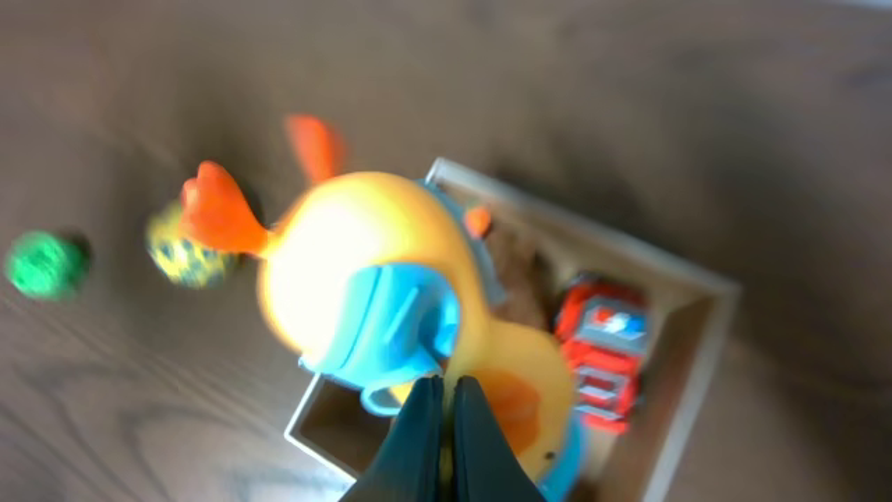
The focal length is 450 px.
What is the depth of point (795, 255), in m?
0.33
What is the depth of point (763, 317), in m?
0.33
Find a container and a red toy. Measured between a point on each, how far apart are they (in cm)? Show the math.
Container: pixel (332, 431), depth ~ 29.1 cm
Red toy: pixel (602, 321), depth ~ 26.7 cm
Gap across the image ~ 18.2 cm
Depth gap = 29.1 - 26.7 = 2.4 cm
Total distance = sqrt(gap across the image**2 + depth gap**2) = sqrt(18.2**2 + 2.4**2) = 18.4 cm
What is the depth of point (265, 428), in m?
0.35
